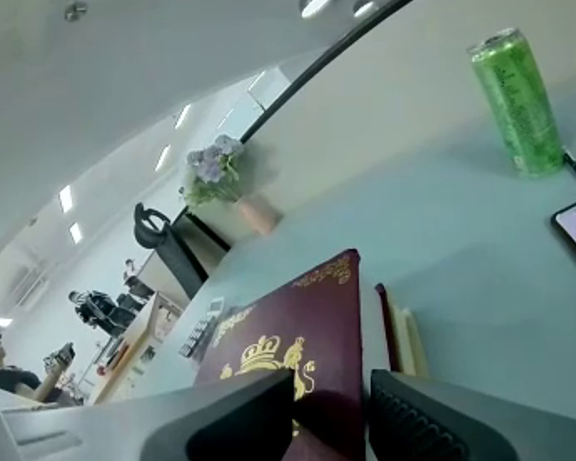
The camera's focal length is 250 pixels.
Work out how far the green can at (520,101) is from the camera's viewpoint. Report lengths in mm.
152
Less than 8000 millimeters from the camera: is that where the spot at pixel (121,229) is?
yes
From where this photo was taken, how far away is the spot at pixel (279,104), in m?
0.552
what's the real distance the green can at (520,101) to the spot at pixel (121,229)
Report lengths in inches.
245.5
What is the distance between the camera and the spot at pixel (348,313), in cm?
11.4
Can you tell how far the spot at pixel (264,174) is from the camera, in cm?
70.9
